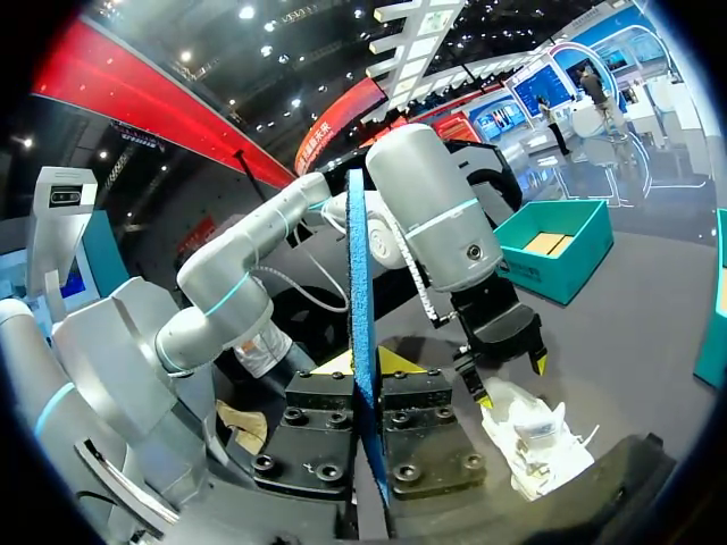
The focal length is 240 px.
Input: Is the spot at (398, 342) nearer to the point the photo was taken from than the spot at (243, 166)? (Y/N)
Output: Y
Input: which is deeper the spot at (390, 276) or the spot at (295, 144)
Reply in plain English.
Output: The spot at (295, 144) is further.
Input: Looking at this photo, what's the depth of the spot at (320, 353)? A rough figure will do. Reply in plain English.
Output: 2.8 m.
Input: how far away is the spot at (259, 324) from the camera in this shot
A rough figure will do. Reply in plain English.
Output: About 0.4 m.
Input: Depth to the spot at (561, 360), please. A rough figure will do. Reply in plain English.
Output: About 0.3 m from the camera.
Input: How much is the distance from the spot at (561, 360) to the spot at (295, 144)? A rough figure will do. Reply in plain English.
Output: Around 7.1 m.
